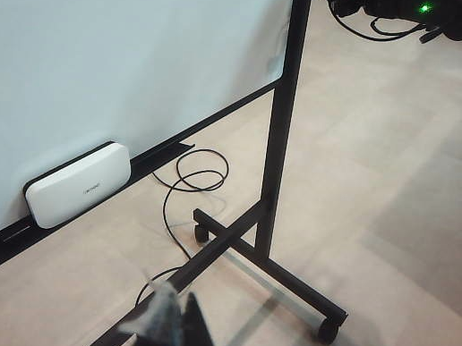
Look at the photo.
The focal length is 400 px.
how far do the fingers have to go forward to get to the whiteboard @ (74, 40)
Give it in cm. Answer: 36.2 cm
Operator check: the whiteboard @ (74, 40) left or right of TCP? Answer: left
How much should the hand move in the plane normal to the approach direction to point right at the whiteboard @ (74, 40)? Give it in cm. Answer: 14.6 cm to the left / 3.2 cm down
